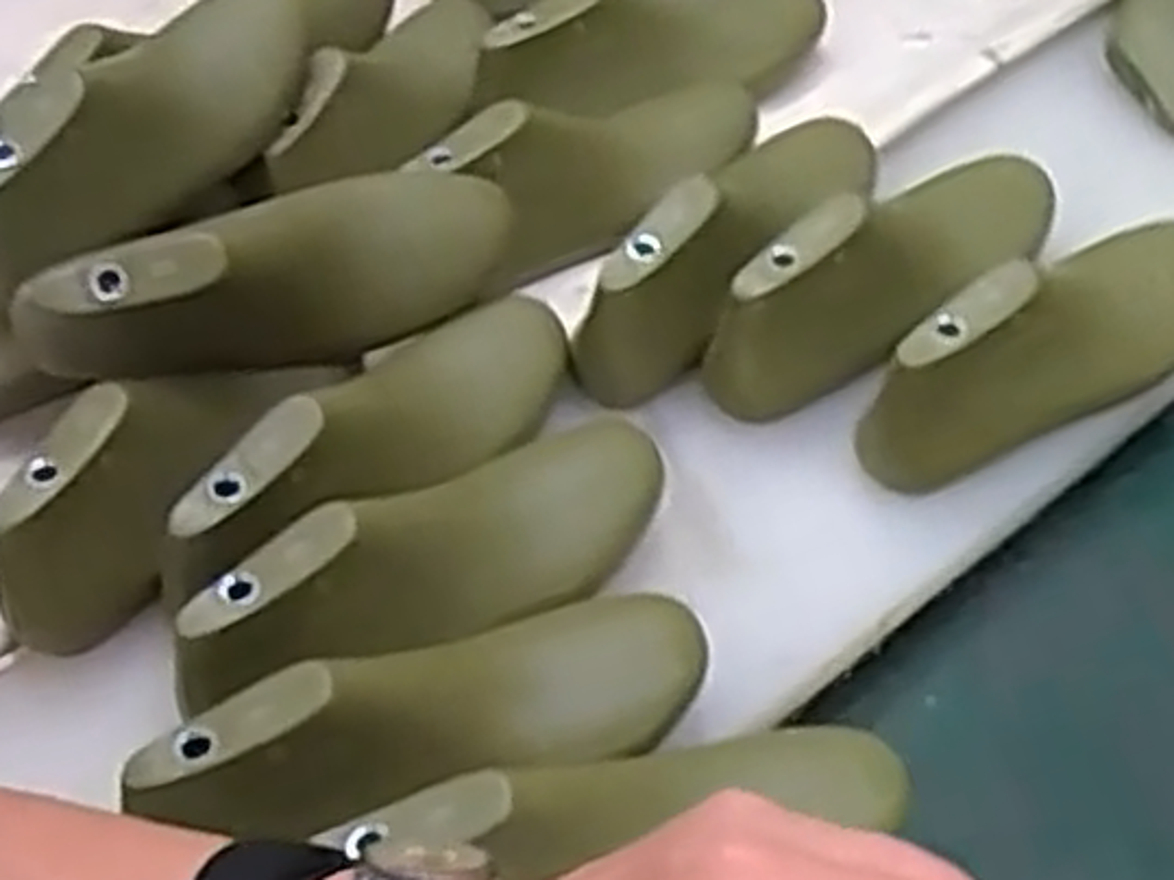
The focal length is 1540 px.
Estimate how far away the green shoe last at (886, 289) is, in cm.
82.2
